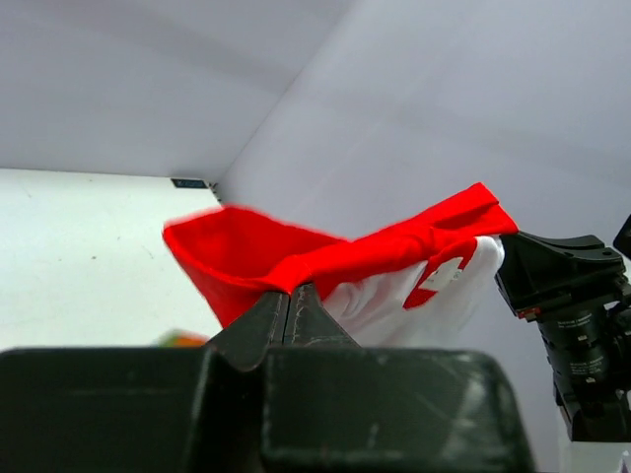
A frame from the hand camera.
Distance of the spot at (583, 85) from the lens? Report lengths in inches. 25.1
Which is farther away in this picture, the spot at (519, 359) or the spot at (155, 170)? spot at (155, 170)
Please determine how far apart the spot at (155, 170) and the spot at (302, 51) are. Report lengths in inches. 17.9
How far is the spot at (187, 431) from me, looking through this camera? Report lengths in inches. 1.4
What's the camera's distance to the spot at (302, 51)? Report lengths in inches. 35.8
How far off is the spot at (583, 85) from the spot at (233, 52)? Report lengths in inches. 25.5
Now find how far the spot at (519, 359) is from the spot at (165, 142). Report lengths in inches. 33.8
